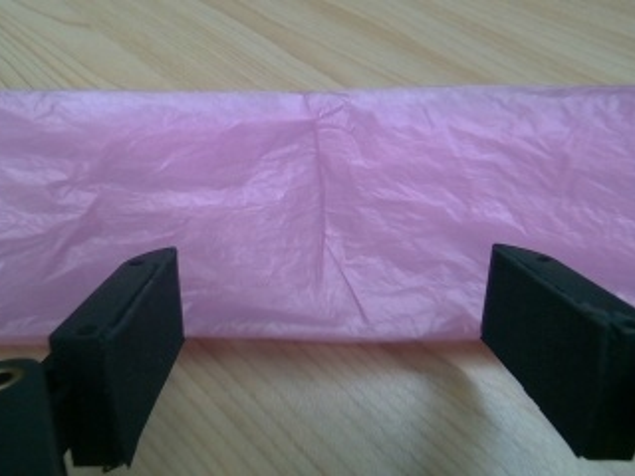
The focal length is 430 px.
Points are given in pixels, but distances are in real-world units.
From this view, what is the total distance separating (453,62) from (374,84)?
0.040 m

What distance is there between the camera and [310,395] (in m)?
0.108

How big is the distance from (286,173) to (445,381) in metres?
0.078

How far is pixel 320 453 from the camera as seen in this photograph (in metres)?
0.100

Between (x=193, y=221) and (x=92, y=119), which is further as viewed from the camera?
(x=92, y=119)

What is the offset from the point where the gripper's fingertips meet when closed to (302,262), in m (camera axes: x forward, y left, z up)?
(0.001, 0.007, 0.000)

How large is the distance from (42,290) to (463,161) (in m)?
0.133

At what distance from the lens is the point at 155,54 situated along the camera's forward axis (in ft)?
0.639

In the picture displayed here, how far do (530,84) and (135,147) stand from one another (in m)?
0.161

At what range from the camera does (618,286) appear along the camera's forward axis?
11.0cm

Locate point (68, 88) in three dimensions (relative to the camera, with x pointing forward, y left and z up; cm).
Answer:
(17.9, 10.7, 6.4)

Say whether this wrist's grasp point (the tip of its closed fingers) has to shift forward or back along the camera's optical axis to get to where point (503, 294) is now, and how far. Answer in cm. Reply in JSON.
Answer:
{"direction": "back", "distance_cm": 2.5}

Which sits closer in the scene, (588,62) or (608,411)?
(608,411)

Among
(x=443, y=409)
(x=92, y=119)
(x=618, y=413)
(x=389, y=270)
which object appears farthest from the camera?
(x=92, y=119)

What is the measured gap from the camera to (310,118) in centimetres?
16.1

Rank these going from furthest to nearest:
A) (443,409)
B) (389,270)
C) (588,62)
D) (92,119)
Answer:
(588,62), (92,119), (389,270), (443,409)

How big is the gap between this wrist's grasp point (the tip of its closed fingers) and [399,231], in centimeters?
2.4

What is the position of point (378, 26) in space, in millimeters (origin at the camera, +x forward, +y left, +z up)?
(211, -29, 103)

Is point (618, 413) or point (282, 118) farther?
point (282, 118)

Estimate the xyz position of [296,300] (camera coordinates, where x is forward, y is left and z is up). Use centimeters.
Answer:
(12.3, 0.6, -1.8)

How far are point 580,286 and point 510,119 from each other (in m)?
0.109

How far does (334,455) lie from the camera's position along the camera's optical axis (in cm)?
10.0

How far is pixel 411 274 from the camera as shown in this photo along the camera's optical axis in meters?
0.129

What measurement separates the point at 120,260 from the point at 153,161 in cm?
4.5

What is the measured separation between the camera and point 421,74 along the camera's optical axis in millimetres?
188

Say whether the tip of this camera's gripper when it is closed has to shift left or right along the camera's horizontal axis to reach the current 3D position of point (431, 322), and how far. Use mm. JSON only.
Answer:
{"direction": "right", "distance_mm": 28}

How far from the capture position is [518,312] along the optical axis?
0.271 feet
